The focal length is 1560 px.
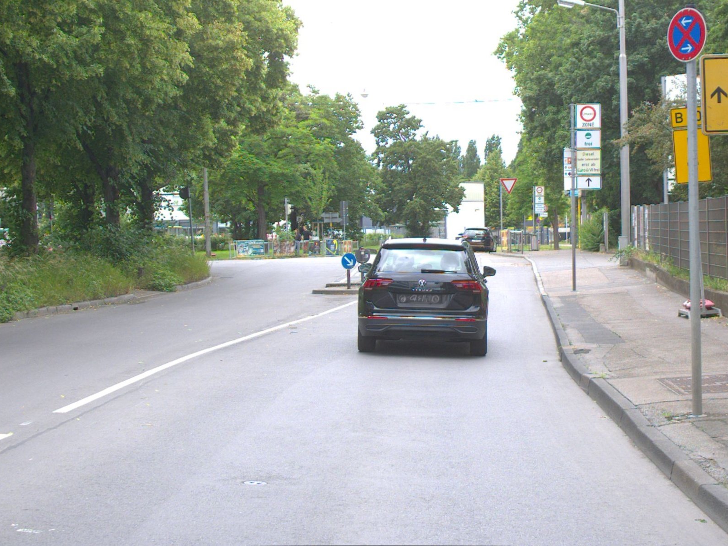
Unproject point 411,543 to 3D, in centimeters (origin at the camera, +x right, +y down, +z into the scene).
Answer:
(24, 138, 800)

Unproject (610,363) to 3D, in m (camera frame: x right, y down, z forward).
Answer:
(2.98, 1.09, 18.80)

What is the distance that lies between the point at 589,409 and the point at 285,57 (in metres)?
32.3

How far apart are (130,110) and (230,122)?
17.1m

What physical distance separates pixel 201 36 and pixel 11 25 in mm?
7682

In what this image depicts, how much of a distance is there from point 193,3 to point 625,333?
18.9m

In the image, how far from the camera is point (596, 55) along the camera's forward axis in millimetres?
63553

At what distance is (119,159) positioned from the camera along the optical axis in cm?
5243

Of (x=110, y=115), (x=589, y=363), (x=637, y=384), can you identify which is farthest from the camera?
(x=110, y=115)

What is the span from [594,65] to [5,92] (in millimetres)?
33169

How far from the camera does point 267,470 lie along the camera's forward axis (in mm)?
10442

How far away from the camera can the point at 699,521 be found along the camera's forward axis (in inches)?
348

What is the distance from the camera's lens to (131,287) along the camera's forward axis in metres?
37.3

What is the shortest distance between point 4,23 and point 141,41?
5.26 meters

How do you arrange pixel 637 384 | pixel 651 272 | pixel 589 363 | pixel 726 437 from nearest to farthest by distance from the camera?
pixel 726 437, pixel 637 384, pixel 589 363, pixel 651 272

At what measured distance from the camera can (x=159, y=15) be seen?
34.6m

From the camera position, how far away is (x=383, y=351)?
21260 mm

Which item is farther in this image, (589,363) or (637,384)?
(589,363)

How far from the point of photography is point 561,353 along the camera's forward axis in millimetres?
22537

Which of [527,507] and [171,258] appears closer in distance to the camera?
[527,507]

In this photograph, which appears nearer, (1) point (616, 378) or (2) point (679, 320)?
(1) point (616, 378)

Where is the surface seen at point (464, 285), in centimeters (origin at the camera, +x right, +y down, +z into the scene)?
(133, 16, 2060)

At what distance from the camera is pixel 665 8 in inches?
2458
